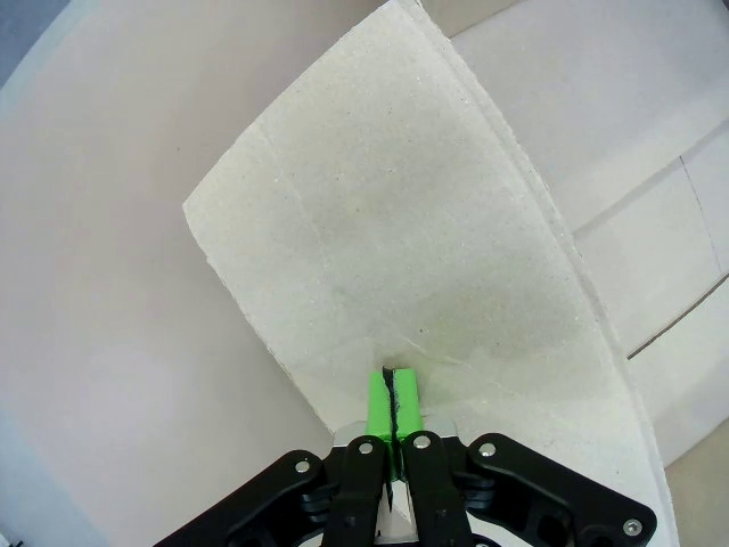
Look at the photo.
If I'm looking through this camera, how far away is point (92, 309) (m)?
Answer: 0.251 m
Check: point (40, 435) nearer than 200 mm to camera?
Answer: no
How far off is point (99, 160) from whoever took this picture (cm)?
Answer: 22.6 cm
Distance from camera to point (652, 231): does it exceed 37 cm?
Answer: no
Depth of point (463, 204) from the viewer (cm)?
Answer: 12.1 cm
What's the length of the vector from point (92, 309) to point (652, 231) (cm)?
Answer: 37.3 cm
